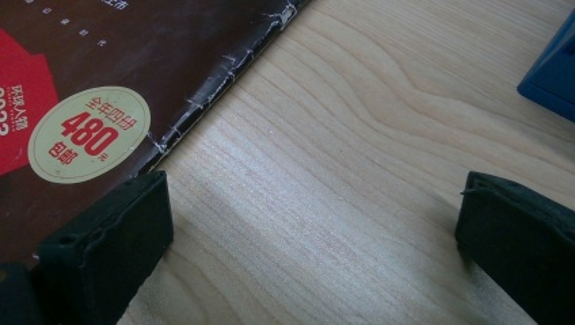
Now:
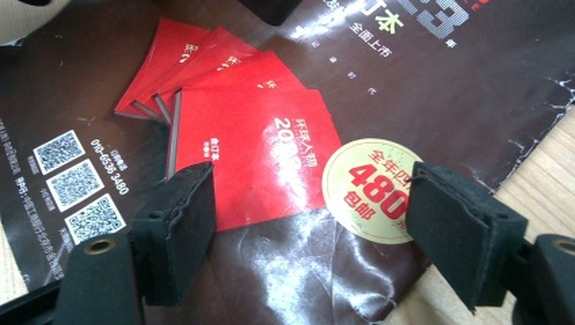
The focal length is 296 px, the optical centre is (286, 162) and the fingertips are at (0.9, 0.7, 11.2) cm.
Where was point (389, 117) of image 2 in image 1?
[116, 63]
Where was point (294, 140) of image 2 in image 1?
[6, 107]
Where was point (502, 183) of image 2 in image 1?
[211, 97]
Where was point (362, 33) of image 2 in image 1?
out of view
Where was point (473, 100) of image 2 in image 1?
[202, 28]
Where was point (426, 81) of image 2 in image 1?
[159, 22]
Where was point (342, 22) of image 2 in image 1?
out of view
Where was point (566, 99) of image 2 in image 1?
[281, 7]
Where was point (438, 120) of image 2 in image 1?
[163, 55]
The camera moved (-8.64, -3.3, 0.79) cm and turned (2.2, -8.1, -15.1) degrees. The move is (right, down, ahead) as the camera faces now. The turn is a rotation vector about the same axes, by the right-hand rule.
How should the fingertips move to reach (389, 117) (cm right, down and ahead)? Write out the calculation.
Same point in image 1: (116, 63)
Lens distortion: small
With the camera's turn undone = (116, 63) rotated by (-2.2, 8.1, 15.1) degrees = (196, 48)
Shift in x = 196 - 389 = -193 px
Pixels from centre = 196 - 286 = -90 px
Depth = (focal length · move right - pixels from centre · move ahead) / shift = (296 · (-8.64) - (-90) · 0.79) / (-193) = (-2557.44 - (-71.1)) / (-193) = -2486.34 / (-193) = 12.9 cm
Right of the camera = (x - centre x) · depth / focal length = (389 - 286) · 12.9 / 296 = 4.5 cm
Down from the camera = (y - centre y) · depth / focal length = (117 - 162) · 12.9 / 296 = -2.0 cm
From the fingertips = (right, down, depth) - fingertips = (4.5, -2.0, 12.9) - (0.9, 0.7, 11.2) = (3.6, -2.7, 1.7) cm
Between the fingers? no
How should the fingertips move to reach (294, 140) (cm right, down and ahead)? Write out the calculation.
Same point in image 1: (6, 107)
Lens distortion: small
With the camera's turn undone = (6, 107) rotated by (-2.2, 8.1, 15.1) degrees = (97, 66)
Shift in x = 97 - 294 = -197 px
Pixels from centre = 97 - 286 = -189 px
Depth = (focal length · move right - pixels from centre · move ahead) / shift = (296 · (-8.64) - (-189) · 0.79) / (-197) = (-2557.44 - (-149.31)) / (-197) = -2408.13 / (-197) = 12.2 cm
Right of the camera = (x - centre x) · depth / focal length = (294 - 286) · 12.2 / 296 = 0.3 cm
Down from the camera = (y - centre y) · depth / focal length = (140 - 162) · 12.2 / 296 = -0.9 cm
From the fingertips = (right, down, depth) - fingertips = (0.3, -0.9, 12.2) - (0.9, 0.7, 11.2) = (-0.6, -1.6, 1.0) cm
Between the fingers? maybe
